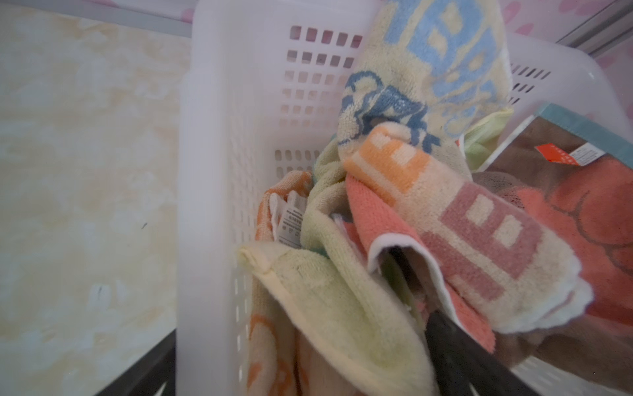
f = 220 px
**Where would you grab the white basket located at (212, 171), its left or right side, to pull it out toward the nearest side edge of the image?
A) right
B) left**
B) left

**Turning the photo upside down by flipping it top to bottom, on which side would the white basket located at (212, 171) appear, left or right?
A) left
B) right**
A) left

